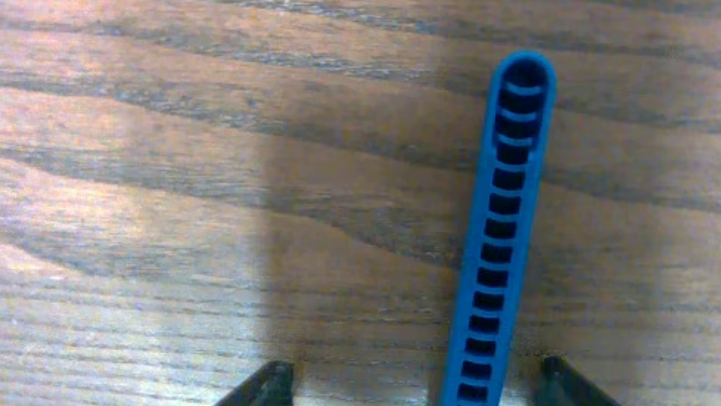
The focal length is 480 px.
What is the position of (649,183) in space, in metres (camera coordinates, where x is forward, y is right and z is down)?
(0.087, 0.055, -0.004)

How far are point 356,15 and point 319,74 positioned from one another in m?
0.013

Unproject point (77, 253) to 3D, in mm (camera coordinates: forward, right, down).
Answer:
(107, -60, 11)

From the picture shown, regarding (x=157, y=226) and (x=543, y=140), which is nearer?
(x=543, y=140)

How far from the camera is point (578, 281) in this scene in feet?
0.297

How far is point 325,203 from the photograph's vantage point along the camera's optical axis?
0.097 metres

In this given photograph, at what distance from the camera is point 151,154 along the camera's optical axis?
0.334 ft

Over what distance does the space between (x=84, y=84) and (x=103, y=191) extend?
22mm

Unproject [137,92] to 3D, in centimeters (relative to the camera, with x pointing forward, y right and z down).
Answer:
(10.1, -4.4, -2.2)

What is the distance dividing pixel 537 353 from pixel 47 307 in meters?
0.105

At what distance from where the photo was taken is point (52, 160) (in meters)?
0.105

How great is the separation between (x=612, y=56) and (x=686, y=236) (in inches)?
1.47

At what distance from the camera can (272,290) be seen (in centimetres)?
10.1

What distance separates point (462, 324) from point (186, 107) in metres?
0.069

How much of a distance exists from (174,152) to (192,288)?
2.8 centimetres

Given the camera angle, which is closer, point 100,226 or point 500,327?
point 500,327

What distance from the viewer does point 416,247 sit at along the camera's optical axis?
0.311 feet

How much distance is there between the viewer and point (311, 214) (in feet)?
0.321

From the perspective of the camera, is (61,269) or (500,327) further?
(61,269)

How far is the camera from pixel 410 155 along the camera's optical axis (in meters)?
0.093

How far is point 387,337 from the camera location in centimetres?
9.8
